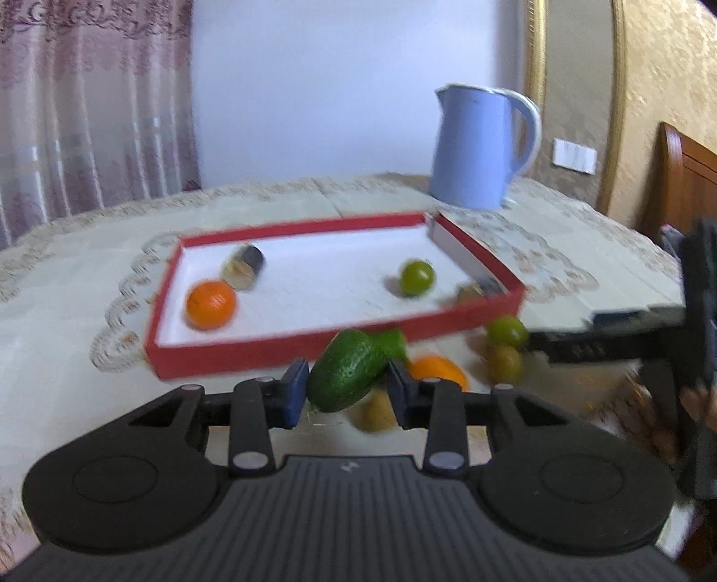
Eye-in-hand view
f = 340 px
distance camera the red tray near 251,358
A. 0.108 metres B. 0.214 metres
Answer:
B. 0.214 metres
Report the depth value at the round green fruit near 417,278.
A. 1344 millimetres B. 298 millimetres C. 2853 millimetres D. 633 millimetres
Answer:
B. 298 millimetres
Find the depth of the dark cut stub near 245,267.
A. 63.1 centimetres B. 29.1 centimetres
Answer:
B. 29.1 centimetres
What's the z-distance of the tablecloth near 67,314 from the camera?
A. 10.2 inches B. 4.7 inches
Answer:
A. 10.2 inches
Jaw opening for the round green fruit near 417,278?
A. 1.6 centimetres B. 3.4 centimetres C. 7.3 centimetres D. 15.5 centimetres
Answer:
B. 3.4 centimetres
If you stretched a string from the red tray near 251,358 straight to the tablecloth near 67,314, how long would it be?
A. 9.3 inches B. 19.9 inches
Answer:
A. 9.3 inches
